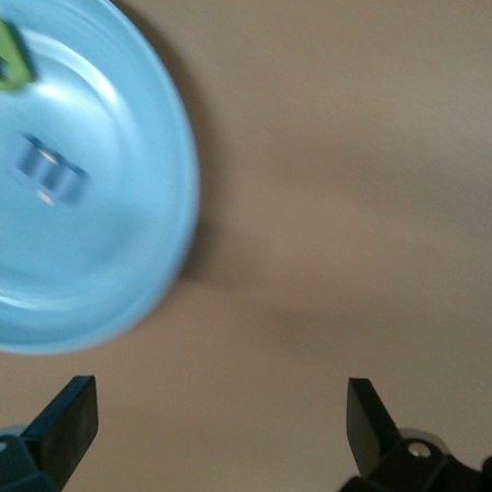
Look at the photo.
Question: What translation, sideways and vertical only, points the jaws at the blue plate at (17, 263) in cm? Use a full sentence.
Answer: Relative to where the gripper currently aims, the blue plate at (17, 263) lies 12.4 cm left and 4.2 cm up.

Question: how far ahead along the gripper direction is the small green letter at (4, 68)
(in cm) Use a full sentence.
Answer: Looking down the gripper's axis, the fingertips are behind the small green letter at (4, 68) by 6.3 cm.

Question: Please report the left/right offset of the small green letter at (4, 68) from the gripper. (in cm) Use a full sentence.
Answer: Taken left-right from the claw, the small green letter at (4, 68) is located 11.4 cm left.

Question: Gripper vs the small green letter at (4, 68) in the camera picture: move up or move down to point straight at it? Use a full sentence.
Answer: The gripper, to aim squarely at the small green letter at (4, 68), must move in the image up.

